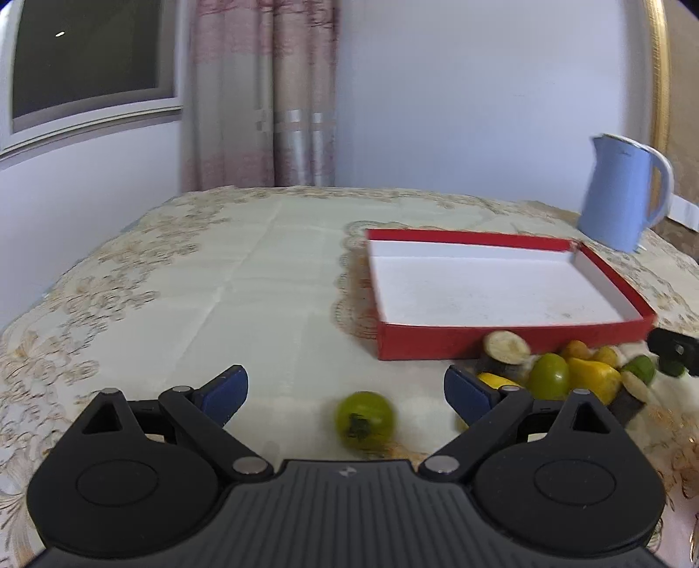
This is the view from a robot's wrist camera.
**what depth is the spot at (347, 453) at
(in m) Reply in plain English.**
The spot at (347, 453) sits 0.170 metres from the camera.

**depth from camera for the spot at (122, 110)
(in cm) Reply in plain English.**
The distance between the lens and the spot at (122, 110) is 60.8 centimetres.

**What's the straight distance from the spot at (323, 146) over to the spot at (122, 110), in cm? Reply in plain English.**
The spot at (323, 146) and the spot at (122, 110) are 74.0 centimetres apart.

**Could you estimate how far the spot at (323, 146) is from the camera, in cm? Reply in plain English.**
The spot at (323, 146) appears at a camera distance of 114.7 centimetres.

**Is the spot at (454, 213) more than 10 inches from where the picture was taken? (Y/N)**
Y.

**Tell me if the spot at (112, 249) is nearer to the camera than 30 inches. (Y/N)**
Y.

